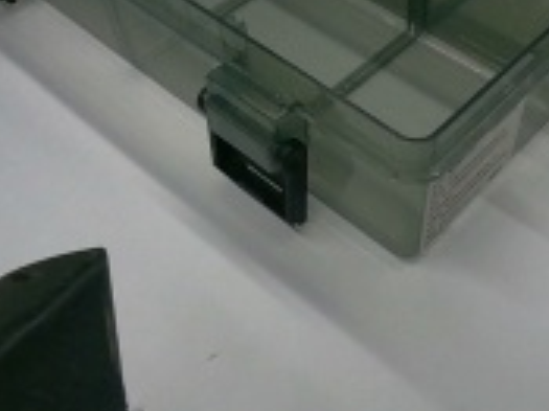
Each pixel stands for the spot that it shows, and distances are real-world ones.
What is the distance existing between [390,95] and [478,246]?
0.166 ft

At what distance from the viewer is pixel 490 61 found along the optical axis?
18.0cm

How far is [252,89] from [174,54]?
0.128ft

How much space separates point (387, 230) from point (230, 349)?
1.63 inches

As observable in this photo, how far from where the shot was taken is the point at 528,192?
15.7cm

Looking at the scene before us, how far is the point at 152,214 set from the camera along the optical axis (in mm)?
166

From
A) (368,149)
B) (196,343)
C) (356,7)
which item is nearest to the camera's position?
(368,149)

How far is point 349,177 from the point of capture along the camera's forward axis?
140 mm

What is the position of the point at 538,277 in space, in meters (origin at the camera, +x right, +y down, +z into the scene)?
(0.058, 0.016, 0.144)

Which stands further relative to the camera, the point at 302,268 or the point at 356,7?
the point at 356,7

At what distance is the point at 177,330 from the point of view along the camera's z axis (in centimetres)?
14.8

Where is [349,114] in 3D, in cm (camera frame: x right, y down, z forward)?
(1.4, -1.6, 12.4)

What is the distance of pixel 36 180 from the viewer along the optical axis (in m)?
0.18

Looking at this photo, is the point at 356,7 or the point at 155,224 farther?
the point at 356,7

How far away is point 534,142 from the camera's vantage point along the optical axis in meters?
0.17

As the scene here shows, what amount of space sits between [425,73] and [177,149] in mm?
68

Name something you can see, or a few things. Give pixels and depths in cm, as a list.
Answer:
- box (384, 29): 19.5 cm

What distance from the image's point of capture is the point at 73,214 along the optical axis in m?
0.17
